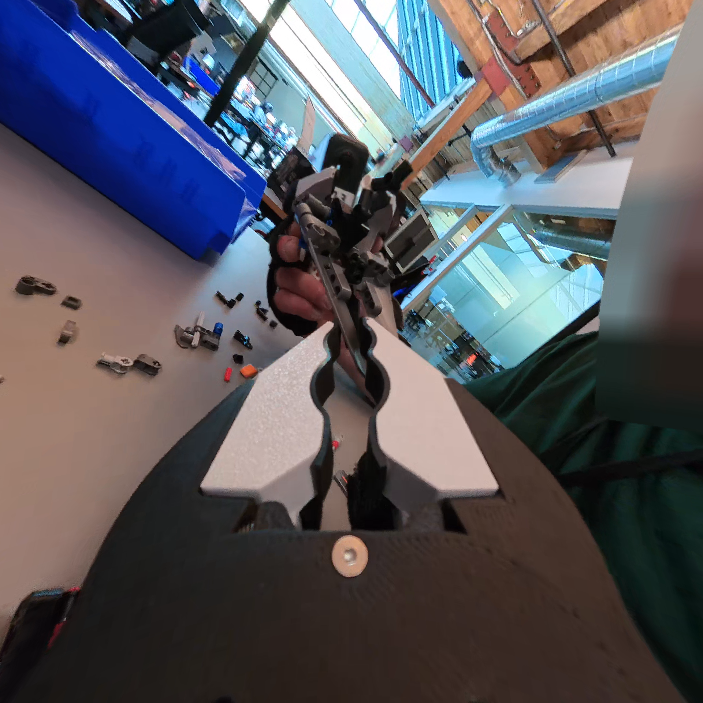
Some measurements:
Depth-wise, of the table @ (76, 437) and point (155, 124), the nearer is the table @ (76, 437).
Point (672, 542) is at a depth of 201 millimeters.
Of the pair point (620, 459) and point (565, 153), the one farther out is point (565, 153).
Looking through the camera, point (190, 381) is about 221 millimeters away.
The z-distance from the camera to point (509, 341) is 3446 millimeters.
Point (375, 607) is at a depth of 43 millimeters.
